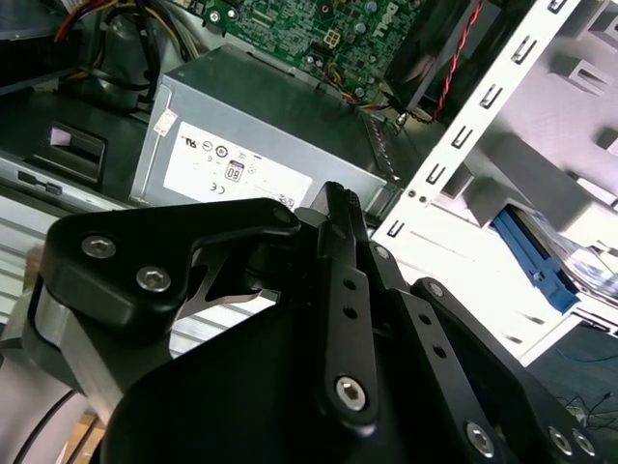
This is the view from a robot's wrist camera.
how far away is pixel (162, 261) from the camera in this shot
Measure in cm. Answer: 7.9 cm
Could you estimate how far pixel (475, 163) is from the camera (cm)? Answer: 37.0 cm
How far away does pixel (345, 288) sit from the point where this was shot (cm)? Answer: 9.1 cm
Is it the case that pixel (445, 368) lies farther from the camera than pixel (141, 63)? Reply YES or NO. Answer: NO
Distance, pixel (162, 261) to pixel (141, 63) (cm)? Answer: 31.3 cm
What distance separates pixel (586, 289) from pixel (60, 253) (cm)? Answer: 30.9 cm
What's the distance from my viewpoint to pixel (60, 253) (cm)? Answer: 7.0 cm
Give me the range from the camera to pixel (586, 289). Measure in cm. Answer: 26.2 cm
